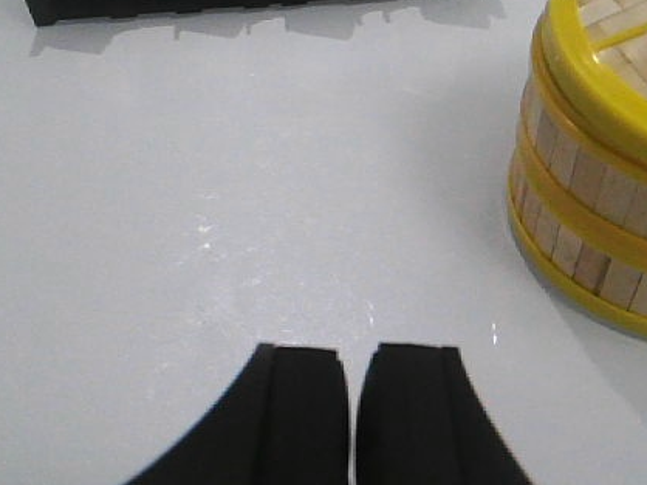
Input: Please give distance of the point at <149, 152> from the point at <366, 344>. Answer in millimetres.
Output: 233 millimetres
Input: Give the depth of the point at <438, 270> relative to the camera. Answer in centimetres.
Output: 47.7 centimetres
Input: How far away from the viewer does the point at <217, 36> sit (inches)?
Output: 25.8 inches
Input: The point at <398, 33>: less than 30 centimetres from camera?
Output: No
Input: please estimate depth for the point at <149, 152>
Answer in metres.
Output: 0.566 metres
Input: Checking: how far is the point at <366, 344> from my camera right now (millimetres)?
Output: 446 millimetres
